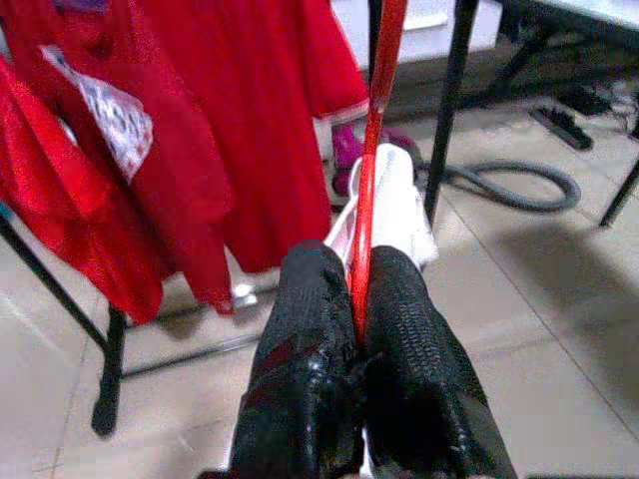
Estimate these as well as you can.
distance from camera to point (383, 376) in cm? Roughly is fine. Leave out the unit.
6

Could you estimate how far point (308, 291) is from the camera in cm? Roughly is fine. Leave out the unit.
7

how much further is point (215, 329) than point (13, 161) from the cam
[cm] Roughly is fine. Leave out the unit.
48

Point (490, 282) closer than 40 centimeters to the lens? (Y/N)
N

How far away does point (158, 337) sit from the point where this was shot in cm? Roughly is fine. Leave out the unit.
93

